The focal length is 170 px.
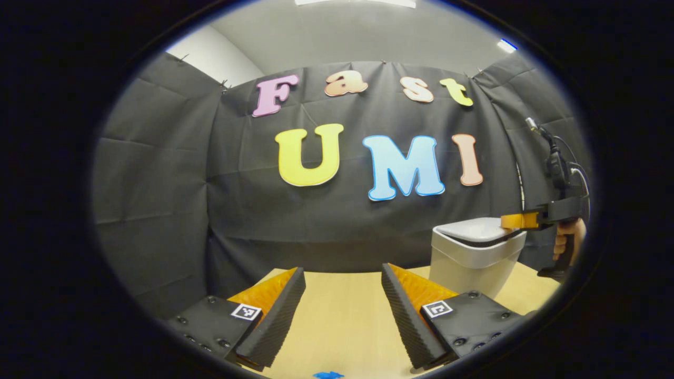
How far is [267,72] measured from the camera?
4.964 ft

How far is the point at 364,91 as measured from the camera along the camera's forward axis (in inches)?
29.90

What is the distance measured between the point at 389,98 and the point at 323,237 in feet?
2.912

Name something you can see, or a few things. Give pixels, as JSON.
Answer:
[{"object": "white desktop bin", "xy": [471, 266]}, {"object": "wooden table", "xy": [342, 321]}]

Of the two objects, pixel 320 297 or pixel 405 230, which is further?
pixel 405 230

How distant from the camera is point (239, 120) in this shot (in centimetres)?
82.0

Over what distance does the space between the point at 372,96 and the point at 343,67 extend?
1.103ft

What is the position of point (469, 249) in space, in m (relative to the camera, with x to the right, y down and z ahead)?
(0.257, 0.122, 0.233)

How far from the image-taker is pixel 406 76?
730 millimetres

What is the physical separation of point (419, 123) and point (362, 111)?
305 mm

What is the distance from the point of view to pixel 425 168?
705mm

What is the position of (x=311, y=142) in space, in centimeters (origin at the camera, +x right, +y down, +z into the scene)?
(-11.8, -27.8, 77.3)

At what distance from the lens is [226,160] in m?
0.815

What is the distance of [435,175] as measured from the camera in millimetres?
700

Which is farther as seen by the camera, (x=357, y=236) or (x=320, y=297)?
(x=357, y=236)

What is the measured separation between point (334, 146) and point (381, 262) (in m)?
0.668

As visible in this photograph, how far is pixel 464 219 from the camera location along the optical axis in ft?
2.222
